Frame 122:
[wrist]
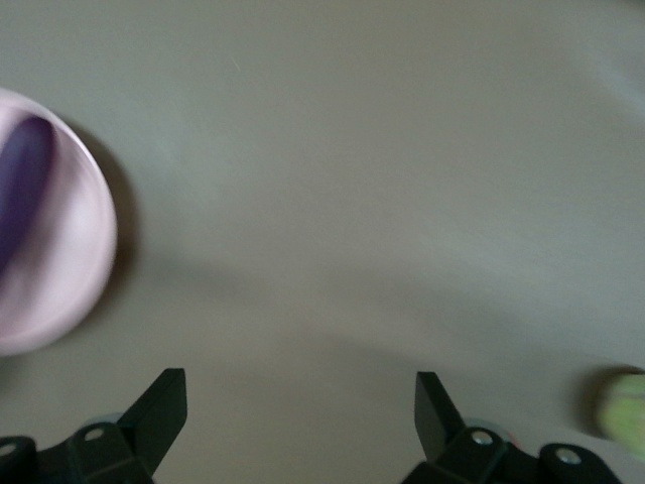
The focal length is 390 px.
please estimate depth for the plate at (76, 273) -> About 314 mm
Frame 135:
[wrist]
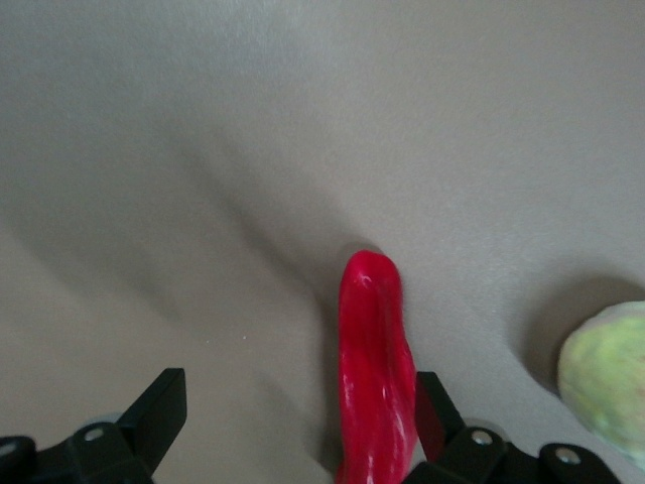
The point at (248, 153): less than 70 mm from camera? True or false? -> False
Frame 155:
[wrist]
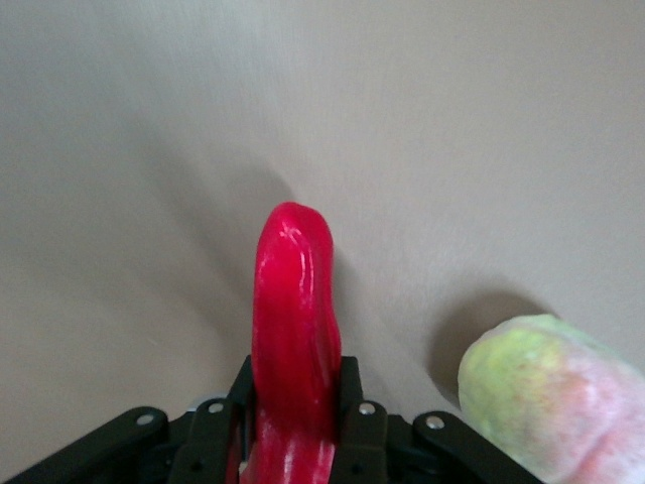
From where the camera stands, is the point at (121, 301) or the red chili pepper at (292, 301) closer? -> The red chili pepper at (292, 301)
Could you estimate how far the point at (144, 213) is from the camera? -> About 183 mm
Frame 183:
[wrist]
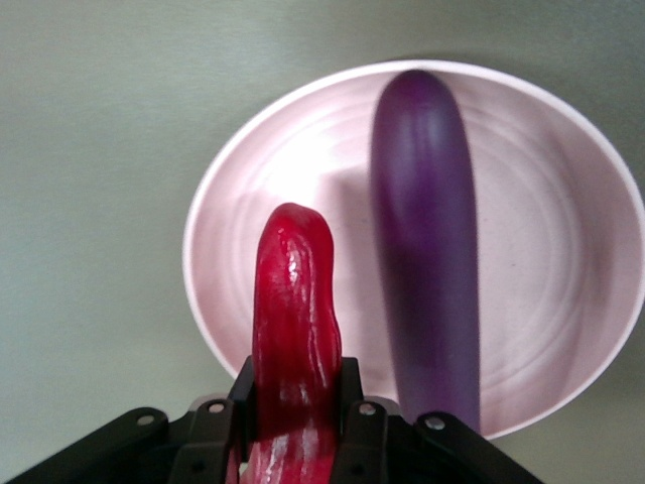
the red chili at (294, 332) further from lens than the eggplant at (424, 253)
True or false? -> False
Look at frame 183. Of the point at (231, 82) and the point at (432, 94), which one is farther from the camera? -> The point at (231, 82)
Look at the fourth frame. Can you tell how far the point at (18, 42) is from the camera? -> About 171 mm
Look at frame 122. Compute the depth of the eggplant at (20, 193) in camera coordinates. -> About 276 mm
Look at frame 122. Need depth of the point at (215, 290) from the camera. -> About 328 mm
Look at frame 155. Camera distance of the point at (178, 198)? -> About 183 mm
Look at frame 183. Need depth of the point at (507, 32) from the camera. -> About 144 mm
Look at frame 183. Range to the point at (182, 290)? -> About 221 mm
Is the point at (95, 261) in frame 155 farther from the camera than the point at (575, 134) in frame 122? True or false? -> False
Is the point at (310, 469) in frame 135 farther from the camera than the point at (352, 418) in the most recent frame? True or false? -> True
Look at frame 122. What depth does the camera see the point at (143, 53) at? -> About 315 mm
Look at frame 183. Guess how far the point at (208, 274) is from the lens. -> About 189 mm
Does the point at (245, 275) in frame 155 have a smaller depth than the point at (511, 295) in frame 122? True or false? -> True
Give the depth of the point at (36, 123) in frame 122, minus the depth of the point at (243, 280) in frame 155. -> 88 mm
